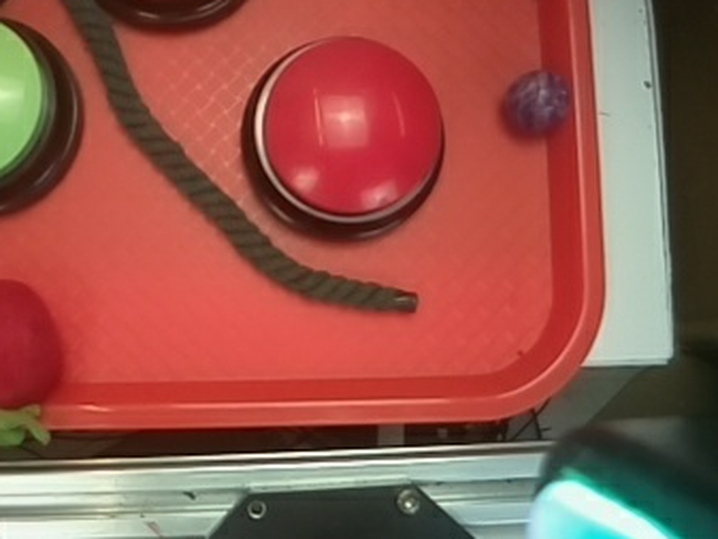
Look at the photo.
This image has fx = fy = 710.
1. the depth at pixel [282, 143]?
29.0 centimetres
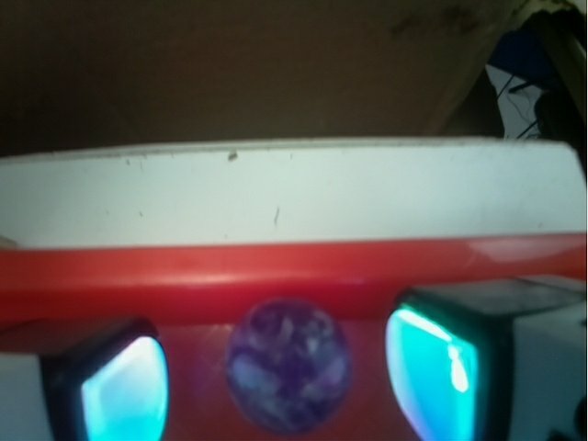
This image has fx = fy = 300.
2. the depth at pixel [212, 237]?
9.4 centimetres
